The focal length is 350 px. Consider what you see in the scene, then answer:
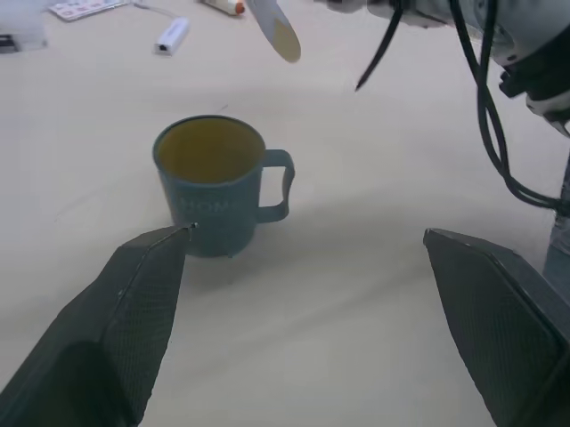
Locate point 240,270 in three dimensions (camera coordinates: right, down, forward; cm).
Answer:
(-3.6, 4.5, 28.4)

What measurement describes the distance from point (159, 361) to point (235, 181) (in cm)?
16.0

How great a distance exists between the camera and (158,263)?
0.247 feet

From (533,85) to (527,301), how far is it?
250mm

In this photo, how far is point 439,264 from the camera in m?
0.094

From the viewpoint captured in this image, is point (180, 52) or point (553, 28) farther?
point (180, 52)

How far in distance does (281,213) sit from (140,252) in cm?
23.1

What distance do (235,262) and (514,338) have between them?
23.9 cm

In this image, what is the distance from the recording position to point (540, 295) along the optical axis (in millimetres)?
62

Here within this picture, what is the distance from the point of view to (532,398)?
2.40 inches

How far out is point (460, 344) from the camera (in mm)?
82

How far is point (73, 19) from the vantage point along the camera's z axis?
0.549 metres

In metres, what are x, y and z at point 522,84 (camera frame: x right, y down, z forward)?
(0.171, -0.094, 0.249)

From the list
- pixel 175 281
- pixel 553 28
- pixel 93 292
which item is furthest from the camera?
pixel 553 28

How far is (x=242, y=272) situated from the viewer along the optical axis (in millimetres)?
283

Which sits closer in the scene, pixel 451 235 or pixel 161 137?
pixel 451 235

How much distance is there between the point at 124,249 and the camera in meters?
0.074

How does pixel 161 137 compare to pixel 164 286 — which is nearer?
pixel 164 286

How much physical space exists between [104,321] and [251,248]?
0.240 m

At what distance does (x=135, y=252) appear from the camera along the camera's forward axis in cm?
7.2

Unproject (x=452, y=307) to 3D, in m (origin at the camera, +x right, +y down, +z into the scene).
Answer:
(0.041, 0.023, 0.085)

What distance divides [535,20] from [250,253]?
9.97 inches

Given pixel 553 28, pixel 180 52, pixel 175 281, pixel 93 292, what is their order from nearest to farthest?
pixel 93 292, pixel 175 281, pixel 553 28, pixel 180 52
